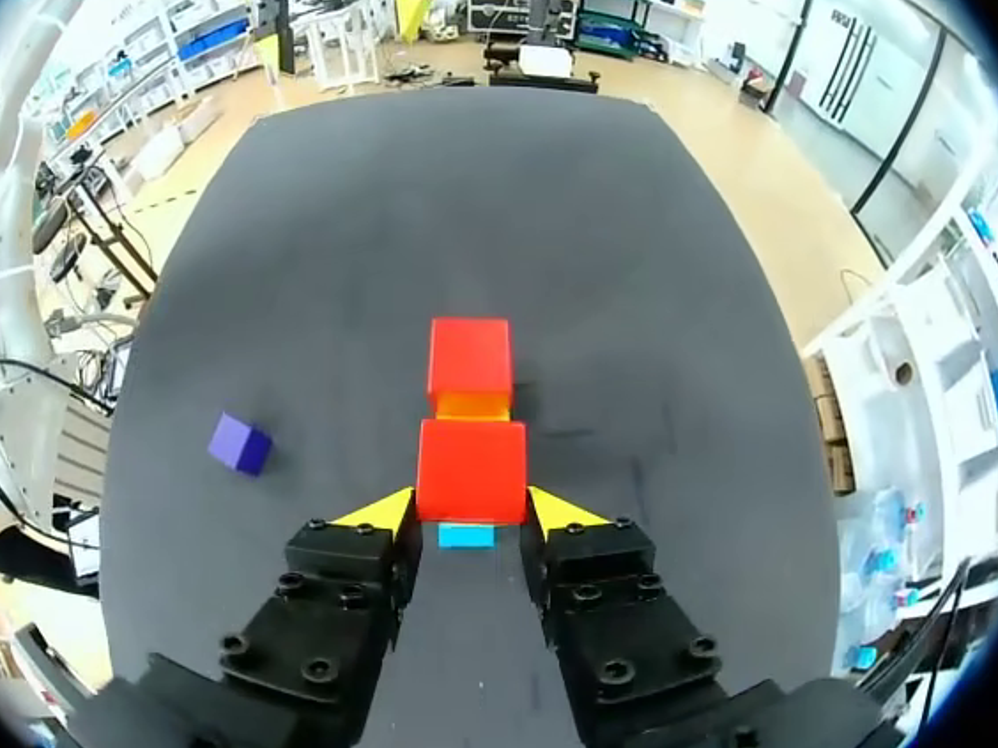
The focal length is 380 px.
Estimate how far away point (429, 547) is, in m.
0.207
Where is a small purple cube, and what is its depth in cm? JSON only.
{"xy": [237, 444], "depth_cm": 19.9}
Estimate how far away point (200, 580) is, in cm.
17.7
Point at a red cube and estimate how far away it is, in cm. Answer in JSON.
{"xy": [469, 458], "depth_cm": 9.9}
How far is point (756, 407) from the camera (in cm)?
25.2
